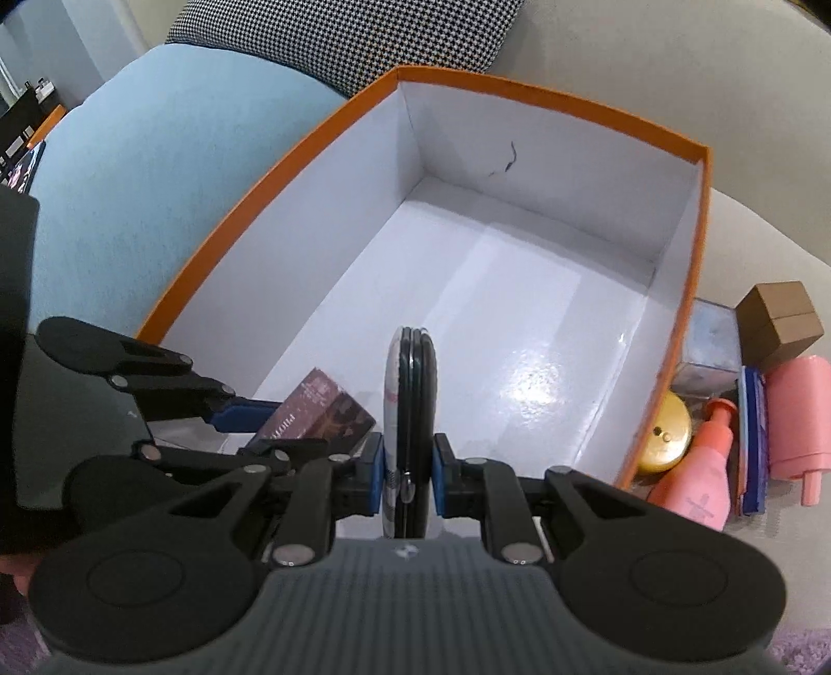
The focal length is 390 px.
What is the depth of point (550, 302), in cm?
23.2
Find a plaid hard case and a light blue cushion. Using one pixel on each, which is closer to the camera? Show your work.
Plaid hard case: at (410, 415), depth ≈ 11.9 cm
Light blue cushion: at (155, 172), depth ≈ 26.1 cm
Comparison: 11.9 < 26.1
Answer: plaid hard case
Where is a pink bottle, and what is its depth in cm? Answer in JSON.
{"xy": [700, 467], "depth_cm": 15.0}
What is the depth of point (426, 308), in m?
0.25
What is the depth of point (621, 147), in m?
0.19
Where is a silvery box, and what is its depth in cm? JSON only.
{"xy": [712, 338], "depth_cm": 16.3}
